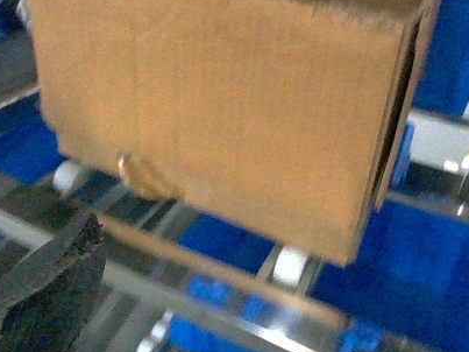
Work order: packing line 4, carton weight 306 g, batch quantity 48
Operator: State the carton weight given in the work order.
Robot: 306 g
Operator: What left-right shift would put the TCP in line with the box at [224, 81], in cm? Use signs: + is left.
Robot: +3.4
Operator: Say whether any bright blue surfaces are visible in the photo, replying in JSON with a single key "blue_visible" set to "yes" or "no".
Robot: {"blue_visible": "yes"}
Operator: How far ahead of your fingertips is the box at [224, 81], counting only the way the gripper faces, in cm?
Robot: 22.1
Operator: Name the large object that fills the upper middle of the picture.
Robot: a brown cardboard box
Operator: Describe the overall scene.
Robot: A brown cardboard object sits above a metal framework of long rails, with bright blue surfaces behind and below it. A dark gripper part shows at the lower left, and the whole picture is blurry.
